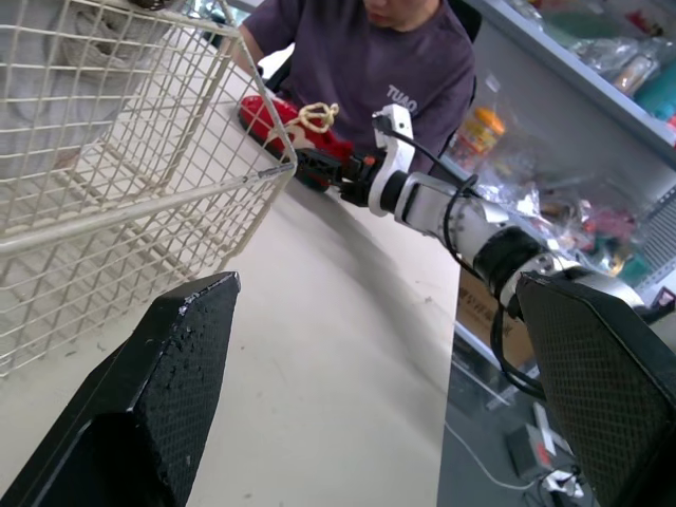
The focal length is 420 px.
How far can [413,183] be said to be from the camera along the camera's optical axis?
42.0 cm

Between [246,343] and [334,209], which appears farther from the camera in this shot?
[334,209]

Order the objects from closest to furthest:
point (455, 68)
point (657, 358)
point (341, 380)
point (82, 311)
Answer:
point (657, 358) → point (82, 311) → point (341, 380) → point (455, 68)

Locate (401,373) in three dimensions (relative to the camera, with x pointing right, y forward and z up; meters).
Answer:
(0.047, 0.320, -0.094)

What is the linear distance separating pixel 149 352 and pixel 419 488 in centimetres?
23.2

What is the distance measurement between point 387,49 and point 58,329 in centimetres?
83.8

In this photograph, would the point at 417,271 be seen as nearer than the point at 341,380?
No

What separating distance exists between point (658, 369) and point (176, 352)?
0.239ft

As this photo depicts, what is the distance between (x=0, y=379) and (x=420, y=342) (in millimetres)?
297

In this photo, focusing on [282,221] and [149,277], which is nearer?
[149,277]

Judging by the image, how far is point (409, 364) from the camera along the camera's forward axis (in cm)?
33.4

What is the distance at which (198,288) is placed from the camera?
8.2cm

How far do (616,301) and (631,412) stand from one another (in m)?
0.021

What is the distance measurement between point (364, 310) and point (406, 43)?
27.25 inches

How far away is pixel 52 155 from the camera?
197 mm

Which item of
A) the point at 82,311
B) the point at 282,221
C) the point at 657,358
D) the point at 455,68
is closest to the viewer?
the point at 657,358

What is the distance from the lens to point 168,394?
6.4 cm

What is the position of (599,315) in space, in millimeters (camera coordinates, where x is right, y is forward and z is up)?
(45, 72, -11)

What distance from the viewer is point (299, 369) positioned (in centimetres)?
25.7

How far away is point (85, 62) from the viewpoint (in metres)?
0.170

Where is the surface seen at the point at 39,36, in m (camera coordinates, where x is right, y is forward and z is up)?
(-0.107, 0.147, 0.076)

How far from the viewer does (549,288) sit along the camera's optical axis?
0.294ft

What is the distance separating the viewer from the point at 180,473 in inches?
2.64
